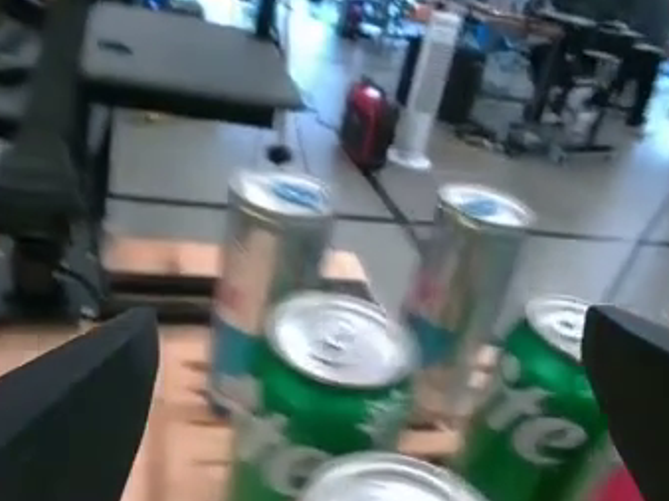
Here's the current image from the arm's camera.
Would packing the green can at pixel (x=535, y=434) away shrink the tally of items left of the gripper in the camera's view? no
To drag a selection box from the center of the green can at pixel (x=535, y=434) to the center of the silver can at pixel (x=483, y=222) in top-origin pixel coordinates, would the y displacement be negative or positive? negative
